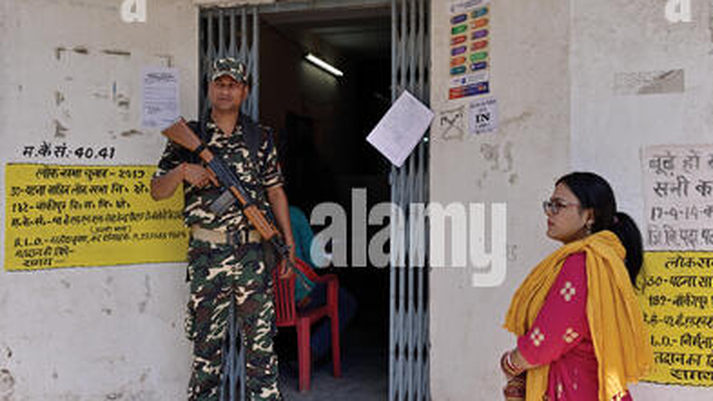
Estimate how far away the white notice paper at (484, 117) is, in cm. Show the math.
Opposite edges: (483, 97), (482, 133)
Actual size ≈ 17.7 cm
Apparent size = √((483 − 482)² + (133 − 97)²) = 36 px
Focal length ≈ 620 px
Distance = focal length × actual size / apparent size = 620 × 17.7 / 36 = 304.8 cm
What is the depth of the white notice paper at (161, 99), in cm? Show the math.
Opposite edges: (158, 68), (161, 131)
Actual size ≈ 36.7 cm
Apparent size = √((161 − 158)² + (131 − 68)²) = 63 px
Distance = focal length × actual size / apparent size = 620 × 36.7 / 63 = 361.2 cm
